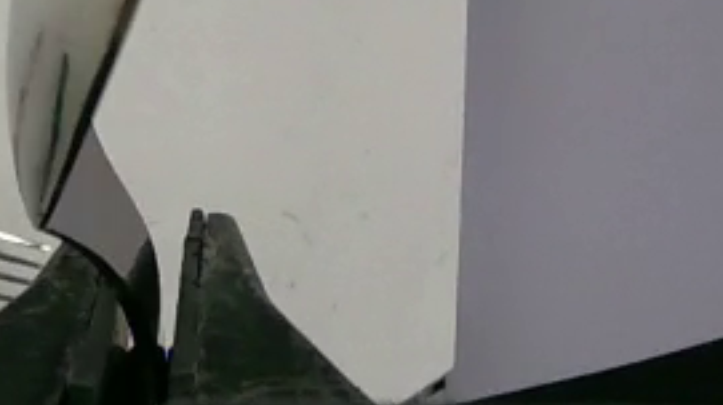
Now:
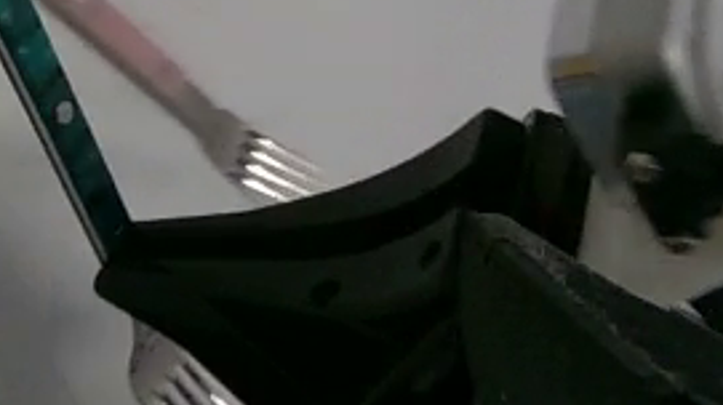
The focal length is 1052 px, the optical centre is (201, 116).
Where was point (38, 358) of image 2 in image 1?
out of view
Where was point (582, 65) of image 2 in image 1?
moved
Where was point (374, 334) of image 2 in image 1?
out of view
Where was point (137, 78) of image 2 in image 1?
out of view
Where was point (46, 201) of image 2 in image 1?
out of view
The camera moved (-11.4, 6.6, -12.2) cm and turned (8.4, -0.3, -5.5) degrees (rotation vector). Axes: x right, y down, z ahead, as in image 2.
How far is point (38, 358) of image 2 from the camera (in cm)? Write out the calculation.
In image 1: out of view, so can't triangulate
Estimated depth ≈ 36.0 cm
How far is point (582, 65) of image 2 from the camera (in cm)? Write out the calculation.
In image 1: it moved, so can't triangulate
Estimated depth ≈ 18.2 cm
